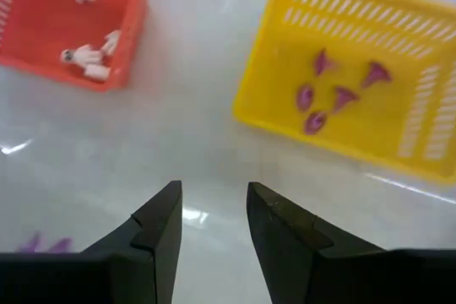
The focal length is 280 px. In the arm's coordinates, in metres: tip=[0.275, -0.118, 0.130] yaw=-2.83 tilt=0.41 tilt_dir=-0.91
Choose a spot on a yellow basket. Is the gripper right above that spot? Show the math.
Yellow basket: pixel (357, 84)
Spot straight below the gripper: (230, 176)
Gap right in the picture: about 0.107 m
Gap up in the picture: about 0.079 m
Picture right, in the arm's axes = (cos(yaw), sin(yaw)) = (cos(-2.83), sin(-2.83)) = (-0.952, -0.307)
Picture up, in the arm's axes = (-sin(yaw), cos(yaw)) = (0.307, -0.952)
Move = gap right * picture right + gap up * picture up = 0.107 * (-0.952, -0.307) + 0.079 * (0.307, -0.952) = (-0.078, -0.108) m
Goal = tip + move = (0.275, -0.118) + (-0.078, -0.108) = (0.197, -0.226) m
Length of the move = sqrt((-0.078)^2 + (-0.108)^2) = 0.133 m
Lined up (within 0.02 m)? 0.133 >= 0.02, so no
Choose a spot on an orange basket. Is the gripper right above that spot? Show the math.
Orange basket: pixel (37, 38)
Spot straight below the gripper: (230, 176)
Gap right in the picture: about -0.182 m
Gap up in the picture: about 0.128 m
Picture right, in the arm's axes = (cos(yaw), sin(yaw)) = (cos(-2.83), sin(-2.83)) = (-0.952, -0.307)
Picture up, in the arm's axes = (-sin(yaw), cos(yaw)) = (0.307, -0.952)
Move = gap right * picture right + gap up * picture up = -0.182 * (-0.952, -0.307) + 0.128 * (0.307, -0.952) = (0.213, -0.066) m
Goal = tip + move = (0.275, -0.118) + (0.213, -0.066) = (0.488, -0.184) m
Length of the move = sqrt(0.213^2 + (-0.066)^2) = 0.223 m
Lined up (within 0.02 m)? 0.223 >= 0.02, so no
